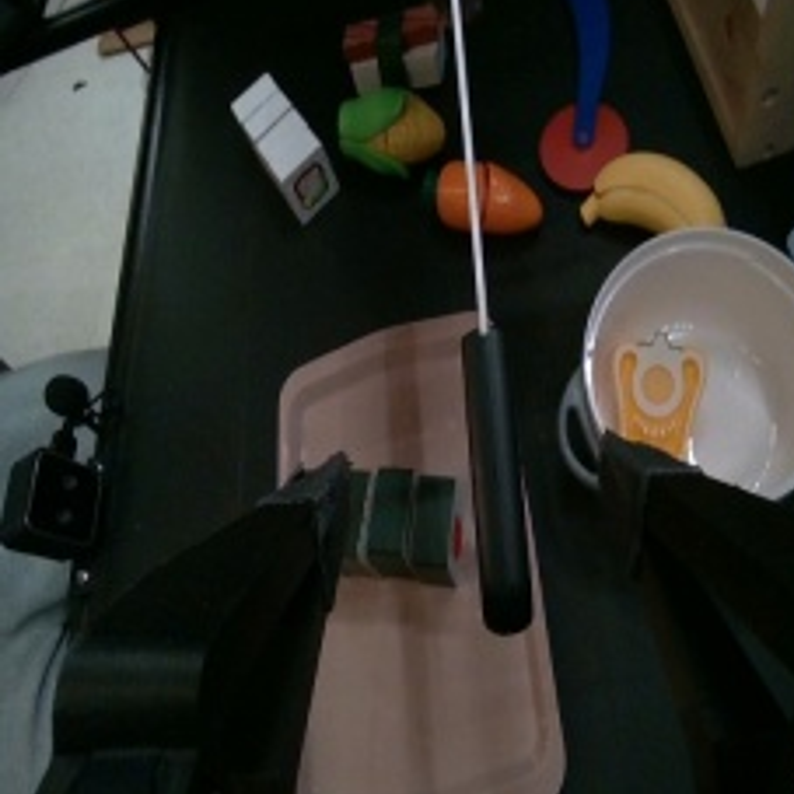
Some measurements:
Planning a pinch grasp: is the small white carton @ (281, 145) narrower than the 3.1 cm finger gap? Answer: no
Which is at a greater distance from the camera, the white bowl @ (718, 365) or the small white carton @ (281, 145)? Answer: the small white carton
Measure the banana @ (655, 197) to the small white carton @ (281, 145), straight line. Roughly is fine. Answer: 29 cm
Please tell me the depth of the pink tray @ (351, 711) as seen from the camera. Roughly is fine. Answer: 31 cm
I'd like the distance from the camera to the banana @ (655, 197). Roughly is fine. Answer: 34 cm
